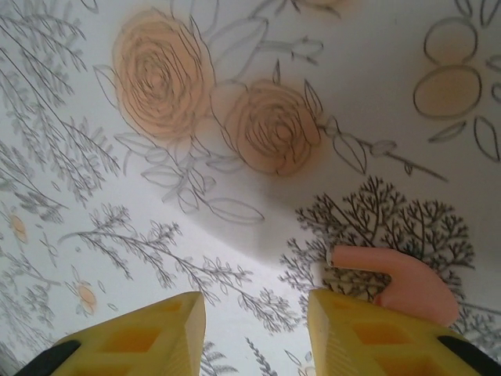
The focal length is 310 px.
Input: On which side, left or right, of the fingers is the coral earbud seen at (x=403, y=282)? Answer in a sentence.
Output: The answer is right.
